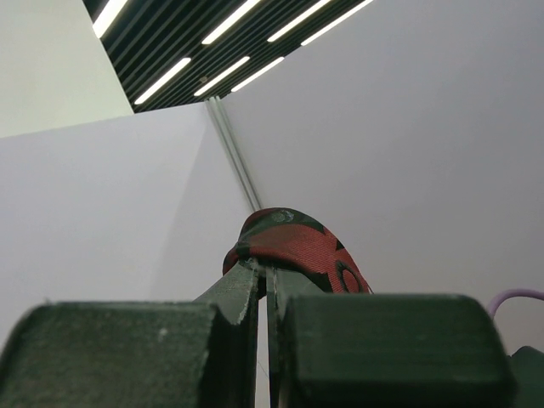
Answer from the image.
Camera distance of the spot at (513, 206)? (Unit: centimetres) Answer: From where the picture was taken, the spot at (513, 206) is about 62.9 centimetres away.
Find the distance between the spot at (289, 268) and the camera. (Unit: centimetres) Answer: The spot at (289, 268) lies at roughly 10.8 centimetres from the camera.
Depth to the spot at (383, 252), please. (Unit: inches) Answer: Relative to the camera, the spot at (383, 252) sits at a depth of 32.4 inches.
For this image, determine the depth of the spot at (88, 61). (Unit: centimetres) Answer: From the lens, the spot at (88, 61) is about 89.0 centimetres away.
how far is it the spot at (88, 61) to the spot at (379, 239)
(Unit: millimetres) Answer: The 3D distance between the spot at (88, 61) and the spot at (379, 239) comes to 895 millimetres.
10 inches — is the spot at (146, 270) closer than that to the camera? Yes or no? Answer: No
